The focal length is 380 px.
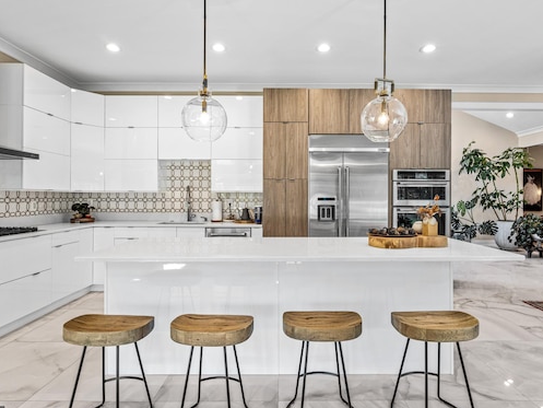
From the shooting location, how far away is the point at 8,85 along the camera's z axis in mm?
3683

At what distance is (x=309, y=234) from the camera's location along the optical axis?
455cm

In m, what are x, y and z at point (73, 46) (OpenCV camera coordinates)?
(-2.03, -1.62, 3.88)

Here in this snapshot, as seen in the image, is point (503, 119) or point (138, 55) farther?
point (503, 119)

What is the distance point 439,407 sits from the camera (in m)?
2.17

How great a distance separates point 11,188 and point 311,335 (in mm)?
3510

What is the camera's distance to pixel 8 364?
2.75m

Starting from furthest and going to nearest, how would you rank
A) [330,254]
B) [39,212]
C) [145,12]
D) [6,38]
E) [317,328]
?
1. [39,212]
2. [6,38]
3. [145,12]
4. [330,254]
5. [317,328]

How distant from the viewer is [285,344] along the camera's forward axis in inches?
98.7

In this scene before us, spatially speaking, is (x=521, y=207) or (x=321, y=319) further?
(x=521, y=207)

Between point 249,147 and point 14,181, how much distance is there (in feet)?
8.41

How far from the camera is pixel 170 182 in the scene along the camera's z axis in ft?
17.3

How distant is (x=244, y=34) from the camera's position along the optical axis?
11.6 feet

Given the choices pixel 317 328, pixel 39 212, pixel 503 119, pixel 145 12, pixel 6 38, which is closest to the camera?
pixel 317 328

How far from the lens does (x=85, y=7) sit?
10.1 ft

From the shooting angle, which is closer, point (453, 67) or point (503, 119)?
point (453, 67)

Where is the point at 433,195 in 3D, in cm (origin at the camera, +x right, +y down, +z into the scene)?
(202, -11, 464)

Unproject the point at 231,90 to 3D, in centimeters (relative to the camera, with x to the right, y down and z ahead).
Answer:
(-54, -153, 504)

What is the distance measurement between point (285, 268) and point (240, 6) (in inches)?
83.5

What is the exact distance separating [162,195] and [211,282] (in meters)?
3.07

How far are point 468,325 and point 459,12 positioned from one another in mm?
2581

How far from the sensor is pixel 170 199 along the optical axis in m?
5.26

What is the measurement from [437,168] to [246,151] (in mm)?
2418
